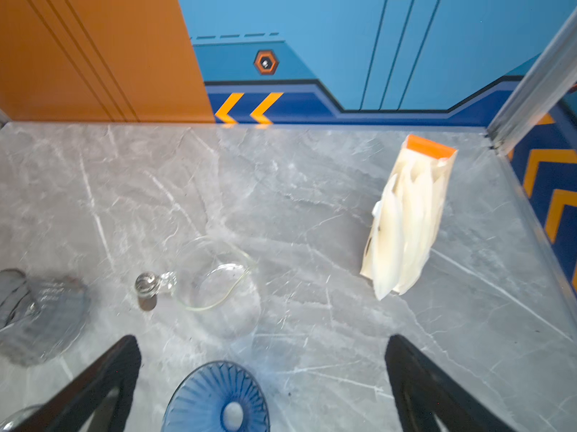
Prompt: Estimate the camera's range to pixel [410, 51]. (Unit: inches) Roughly is fine. Don't use digits.
Response: Sixteen inches

Prompt: Which object, pixel [431, 328] or pixel [133, 210], has more distance to the camera?
Response: Pixel [133, 210]

Prompt: distance from pixel [133, 210] to pixel [431, 328] in inches? Roughly is fine. Don't use digits.
Response: Nineteen inches

Prompt: Work out whether pixel [4, 252] or pixel [474, 354] is the more distant one.
Response: Pixel [4, 252]

Prompt: does pixel [362, 343] sit further than 5.1 inches away from the lens
(yes/no)
Response: Yes

Prompt: How far is pixel [25, 318] from me, looking through this camera in inches? Roughly is fine. Don't use digits.
Response: Ten inches

